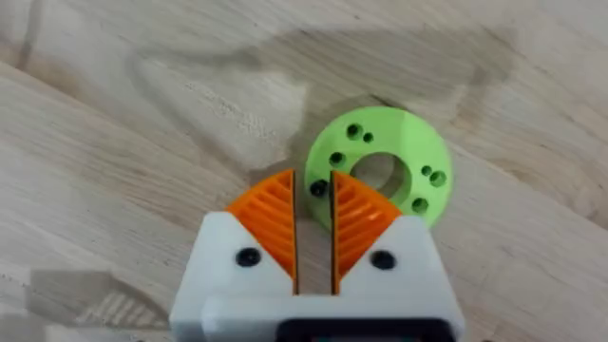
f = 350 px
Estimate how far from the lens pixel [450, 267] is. Approximately 241 mm.
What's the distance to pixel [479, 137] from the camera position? Approximately 222 mm.
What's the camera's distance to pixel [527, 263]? Approximately 241 mm.
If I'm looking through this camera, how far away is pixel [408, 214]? Approximately 210 mm.
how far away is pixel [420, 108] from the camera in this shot Approximately 218 mm.
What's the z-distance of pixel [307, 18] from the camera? Approximately 206 mm.
